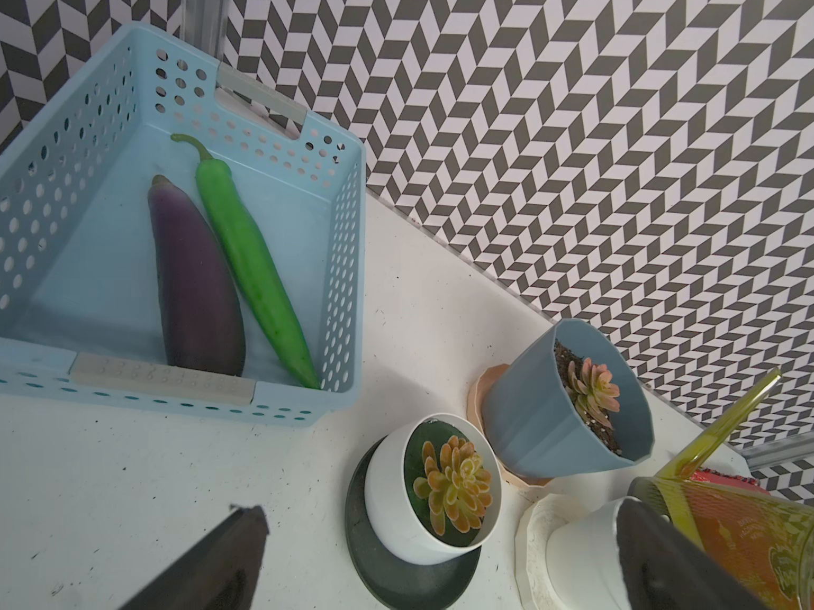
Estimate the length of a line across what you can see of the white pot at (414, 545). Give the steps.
Physical span ≈ 11.3 cm
Opposite edges: (367, 515), (497, 464)
Span in the image = sqrt((497 - 367)^2 + (515 - 464)^2) = 140 px
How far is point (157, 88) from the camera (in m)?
0.348
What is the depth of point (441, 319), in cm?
47.7
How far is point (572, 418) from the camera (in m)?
0.297
